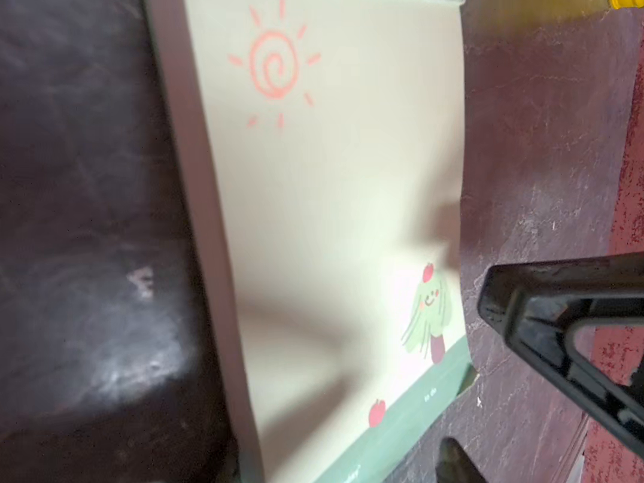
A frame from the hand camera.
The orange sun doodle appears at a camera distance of 3.0 inches.
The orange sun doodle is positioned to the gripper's left.
